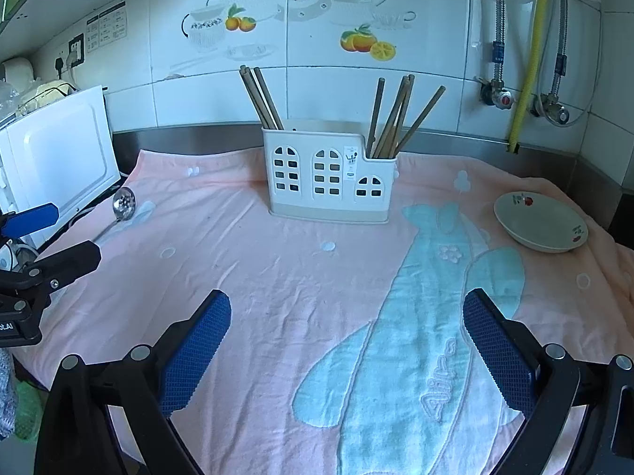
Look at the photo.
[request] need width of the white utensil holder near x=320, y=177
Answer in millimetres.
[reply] around 188 millimetres
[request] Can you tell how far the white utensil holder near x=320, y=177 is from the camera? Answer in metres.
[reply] around 0.41 metres
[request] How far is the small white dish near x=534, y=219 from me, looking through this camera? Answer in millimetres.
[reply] around 448 millimetres
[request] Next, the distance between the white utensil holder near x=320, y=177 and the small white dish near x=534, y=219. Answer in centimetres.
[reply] around 39 centimetres
